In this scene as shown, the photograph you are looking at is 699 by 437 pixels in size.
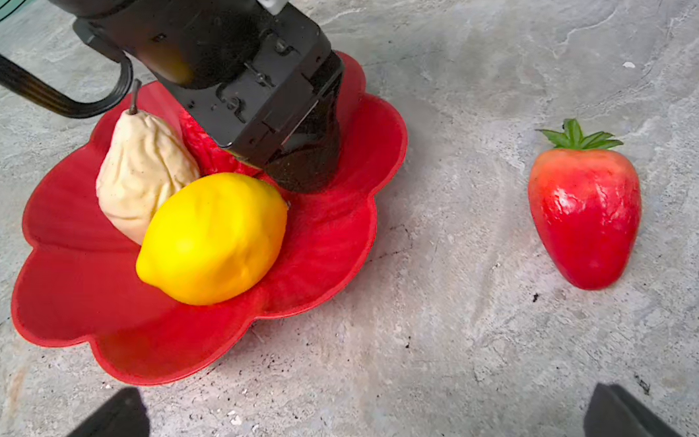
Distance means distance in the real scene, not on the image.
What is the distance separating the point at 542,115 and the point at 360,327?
0.201m

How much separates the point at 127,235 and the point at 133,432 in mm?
231

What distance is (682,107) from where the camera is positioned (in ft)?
0.998

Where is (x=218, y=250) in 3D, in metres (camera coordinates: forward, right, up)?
(0.245, -0.069, -0.015)

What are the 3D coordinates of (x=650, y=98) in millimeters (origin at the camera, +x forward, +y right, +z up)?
(315, 224, 84)

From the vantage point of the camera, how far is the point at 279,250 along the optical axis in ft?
0.932

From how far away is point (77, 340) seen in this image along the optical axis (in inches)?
9.46

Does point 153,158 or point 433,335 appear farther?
point 153,158

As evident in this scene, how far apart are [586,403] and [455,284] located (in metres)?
0.083

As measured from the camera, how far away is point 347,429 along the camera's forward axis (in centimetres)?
24.0

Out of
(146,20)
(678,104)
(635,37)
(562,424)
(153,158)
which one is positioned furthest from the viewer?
(635,37)

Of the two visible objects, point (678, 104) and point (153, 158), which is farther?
point (678, 104)

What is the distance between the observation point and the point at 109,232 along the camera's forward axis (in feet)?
1.069

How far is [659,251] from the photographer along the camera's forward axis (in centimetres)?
25.4

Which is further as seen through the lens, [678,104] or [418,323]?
[678,104]

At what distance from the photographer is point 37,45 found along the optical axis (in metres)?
0.563

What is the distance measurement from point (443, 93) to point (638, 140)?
0.475ft

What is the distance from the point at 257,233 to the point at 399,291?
90 mm

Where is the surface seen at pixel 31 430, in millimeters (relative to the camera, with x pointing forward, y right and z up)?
(277, -180, -110)

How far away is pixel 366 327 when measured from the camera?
0.266 meters

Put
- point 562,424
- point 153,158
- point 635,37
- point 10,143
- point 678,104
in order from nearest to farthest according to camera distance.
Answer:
point 562,424
point 153,158
point 678,104
point 635,37
point 10,143

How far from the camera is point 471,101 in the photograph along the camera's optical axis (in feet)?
1.154

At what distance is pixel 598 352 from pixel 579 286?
0.032 meters
